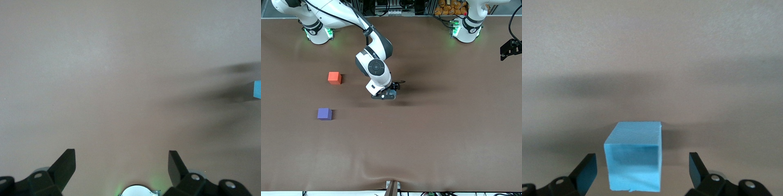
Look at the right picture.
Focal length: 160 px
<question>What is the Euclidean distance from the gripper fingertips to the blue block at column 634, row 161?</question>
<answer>1.0 cm</answer>
